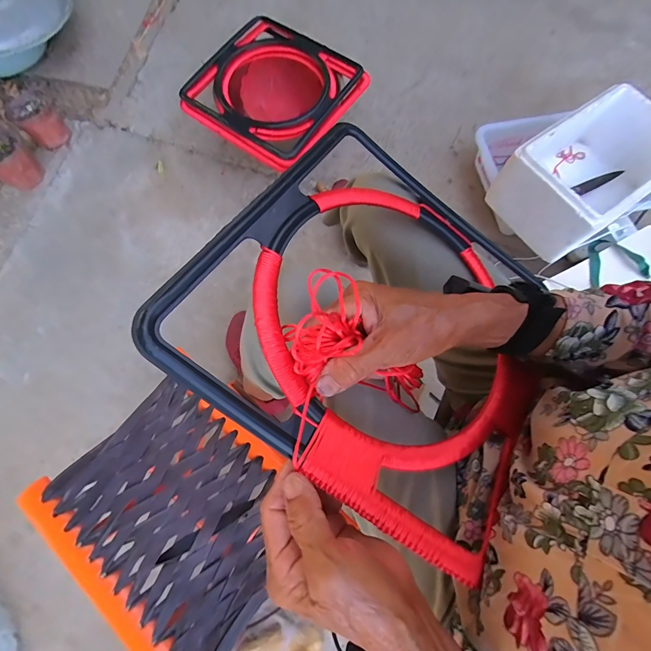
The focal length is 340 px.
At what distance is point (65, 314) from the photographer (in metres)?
0.784

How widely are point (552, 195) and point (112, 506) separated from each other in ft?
2.824

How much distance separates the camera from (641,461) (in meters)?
0.184

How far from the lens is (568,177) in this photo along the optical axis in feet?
2.713

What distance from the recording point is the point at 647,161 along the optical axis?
0.728 meters

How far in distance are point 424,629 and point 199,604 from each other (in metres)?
0.291

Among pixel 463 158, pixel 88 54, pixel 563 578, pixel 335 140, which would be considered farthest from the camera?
pixel 88 54

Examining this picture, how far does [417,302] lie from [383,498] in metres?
0.147

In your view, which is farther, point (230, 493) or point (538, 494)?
point (230, 493)

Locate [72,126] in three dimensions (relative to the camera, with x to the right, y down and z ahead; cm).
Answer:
(-72.4, -57.0, 96.6)

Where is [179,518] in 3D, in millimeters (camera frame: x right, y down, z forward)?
(-171, 225, 394)

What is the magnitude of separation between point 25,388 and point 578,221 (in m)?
1.180

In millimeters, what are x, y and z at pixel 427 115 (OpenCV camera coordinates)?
(303, -626, 1003)

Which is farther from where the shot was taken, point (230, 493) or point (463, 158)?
point (463, 158)

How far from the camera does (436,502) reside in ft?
1.033

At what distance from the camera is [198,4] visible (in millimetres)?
1109

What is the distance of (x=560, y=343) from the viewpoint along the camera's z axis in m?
0.272

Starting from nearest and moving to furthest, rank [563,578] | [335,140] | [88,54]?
[563,578]
[335,140]
[88,54]

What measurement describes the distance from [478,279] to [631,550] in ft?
0.864

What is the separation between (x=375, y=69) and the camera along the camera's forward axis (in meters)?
1.079

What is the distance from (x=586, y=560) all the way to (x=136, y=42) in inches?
60.58

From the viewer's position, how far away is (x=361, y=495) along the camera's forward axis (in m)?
0.244

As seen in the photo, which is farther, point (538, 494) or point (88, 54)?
point (88, 54)
